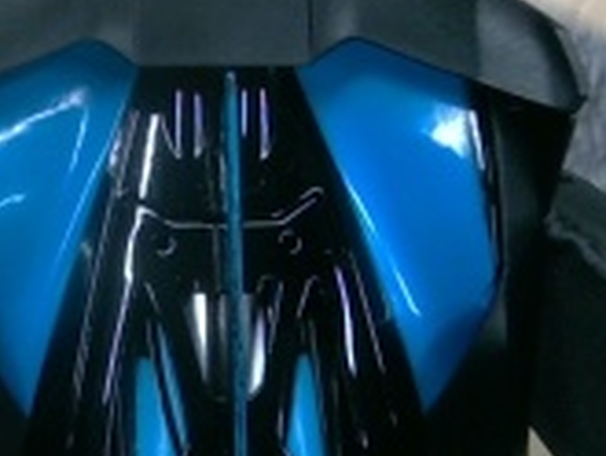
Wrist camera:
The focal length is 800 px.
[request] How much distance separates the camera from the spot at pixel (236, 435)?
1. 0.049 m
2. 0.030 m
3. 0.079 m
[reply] 3
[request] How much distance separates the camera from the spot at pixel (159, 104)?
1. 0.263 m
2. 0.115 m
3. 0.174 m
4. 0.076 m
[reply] 4
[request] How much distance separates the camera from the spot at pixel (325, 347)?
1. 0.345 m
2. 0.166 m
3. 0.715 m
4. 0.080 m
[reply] 4
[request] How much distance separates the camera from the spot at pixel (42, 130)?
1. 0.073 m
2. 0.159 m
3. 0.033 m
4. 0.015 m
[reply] 1
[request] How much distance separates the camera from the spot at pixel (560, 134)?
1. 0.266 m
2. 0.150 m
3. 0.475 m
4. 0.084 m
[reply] 4
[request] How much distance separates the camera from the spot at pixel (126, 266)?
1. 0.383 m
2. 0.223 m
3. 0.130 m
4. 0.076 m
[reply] 4
